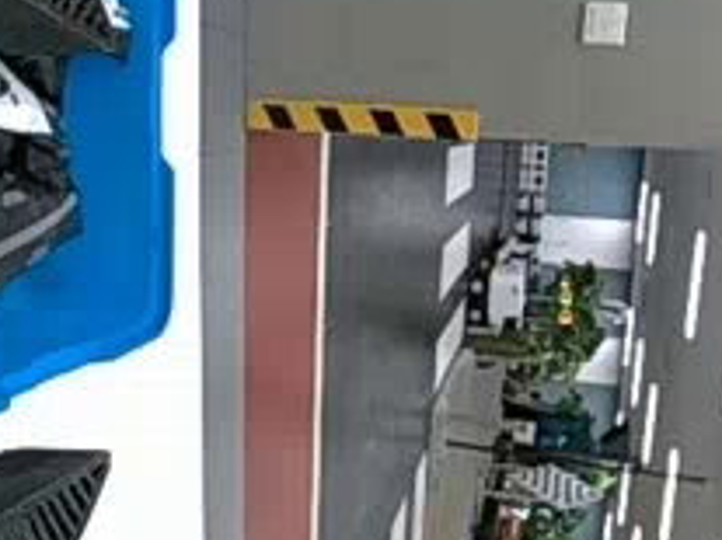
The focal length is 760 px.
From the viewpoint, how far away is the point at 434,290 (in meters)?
6.829

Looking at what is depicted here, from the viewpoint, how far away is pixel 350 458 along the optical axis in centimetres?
443.6

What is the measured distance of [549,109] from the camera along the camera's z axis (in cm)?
230.8

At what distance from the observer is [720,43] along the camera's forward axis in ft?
7.041

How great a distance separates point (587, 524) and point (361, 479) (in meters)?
8.810

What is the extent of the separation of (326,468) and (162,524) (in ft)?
11.010

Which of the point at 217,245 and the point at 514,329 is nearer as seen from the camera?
the point at 217,245

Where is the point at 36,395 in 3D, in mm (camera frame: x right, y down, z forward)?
(-220, 85, 519)

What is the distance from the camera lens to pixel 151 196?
1.685 feet

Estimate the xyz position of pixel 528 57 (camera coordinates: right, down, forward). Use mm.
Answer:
(517, -658, 2300)

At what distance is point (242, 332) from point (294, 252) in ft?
2.010

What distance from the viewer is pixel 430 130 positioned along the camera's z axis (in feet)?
7.948

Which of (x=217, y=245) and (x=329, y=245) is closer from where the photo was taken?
(x=217, y=245)

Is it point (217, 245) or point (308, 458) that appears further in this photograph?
point (308, 458)

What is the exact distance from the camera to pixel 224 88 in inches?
95.94

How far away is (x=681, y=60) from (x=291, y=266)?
174.6cm

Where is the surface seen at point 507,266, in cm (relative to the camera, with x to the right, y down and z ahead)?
(192.0, -4.6, 984.7)

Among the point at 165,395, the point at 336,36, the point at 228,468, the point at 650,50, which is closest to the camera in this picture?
the point at 165,395

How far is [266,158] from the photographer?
2.897m

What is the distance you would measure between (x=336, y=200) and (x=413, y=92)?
55.60 inches

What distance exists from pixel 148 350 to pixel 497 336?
9.124m

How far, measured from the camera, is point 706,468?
7414mm

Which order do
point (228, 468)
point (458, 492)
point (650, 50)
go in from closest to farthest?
point (650, 50)
point (228, 468)
point (458, 492)
